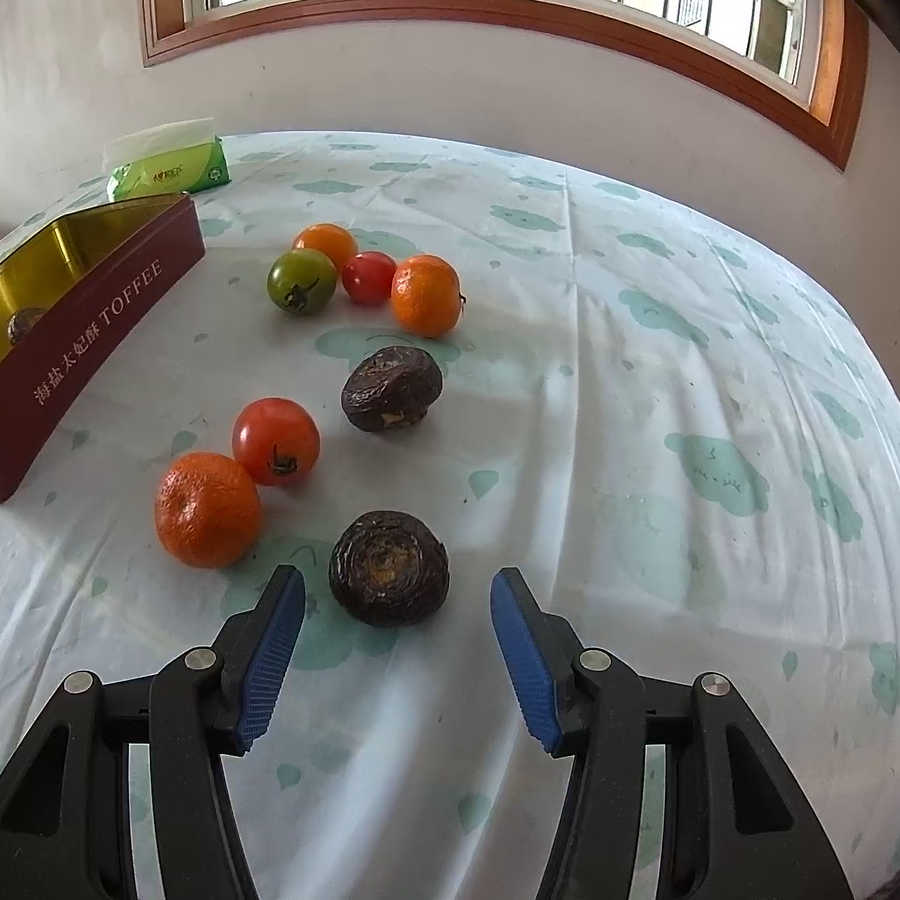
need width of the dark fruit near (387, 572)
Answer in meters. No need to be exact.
~0.03 meters.
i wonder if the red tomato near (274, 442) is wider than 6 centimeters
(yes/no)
No.
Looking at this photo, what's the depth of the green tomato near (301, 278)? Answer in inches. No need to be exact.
~8 inches.
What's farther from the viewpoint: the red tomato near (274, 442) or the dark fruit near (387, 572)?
The red tomato.
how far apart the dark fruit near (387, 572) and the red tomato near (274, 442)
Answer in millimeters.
~57 millimeters.
